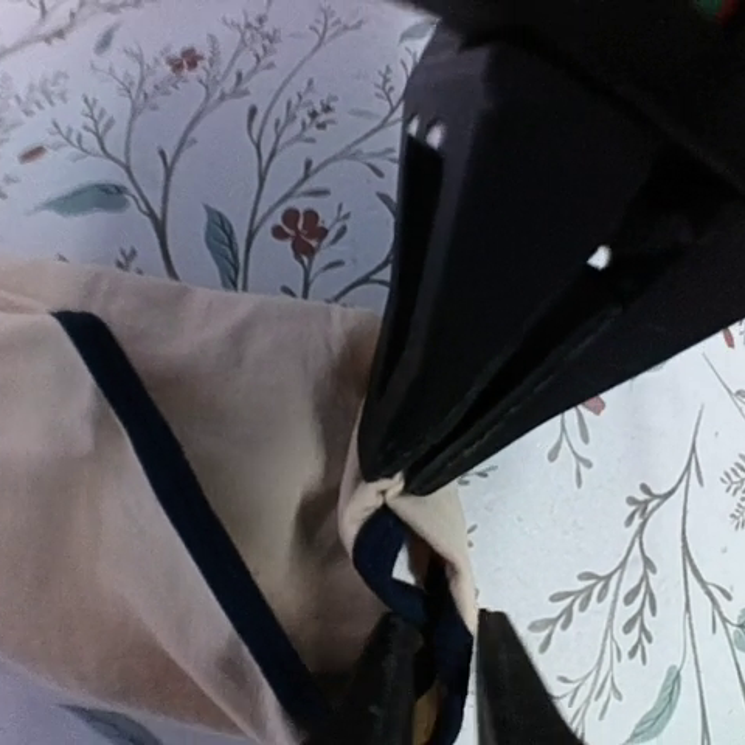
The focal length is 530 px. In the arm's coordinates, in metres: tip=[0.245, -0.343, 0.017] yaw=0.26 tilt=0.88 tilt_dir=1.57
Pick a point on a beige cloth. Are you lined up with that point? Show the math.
Beige cloth: pixel (78, 582)
Where the gripper would land if lowered vertically: (445, 632)
Error right in the image ≈ -0.076 m
Error up in the image ≈ 0.003 m
Image right, in the arm's axes = (cos(yaw), sin(yaw)) = (cos(0.26), sin(0.26)) = (0.966, 0.257)
Image up, in the arm's axes = (-sin(yaw), cos(yaw)) = (-0.257, 0.966)
Move = error right * image right + error up * image up = -0.076 * (0.966, 0.257) + 0.003 * (-0.257, 0.966) = (-0.074, -0.017) m
New position = tip + move = (0.245, -0.343) + (-0.074, -0.017) = (0.171, -0.360) m
Length of the move = sqrt((-0.074)^2 + (-0.017)^2) = 0.076 m
Lined up (within 0.02 m)? 0.076 >= 0.02, so no
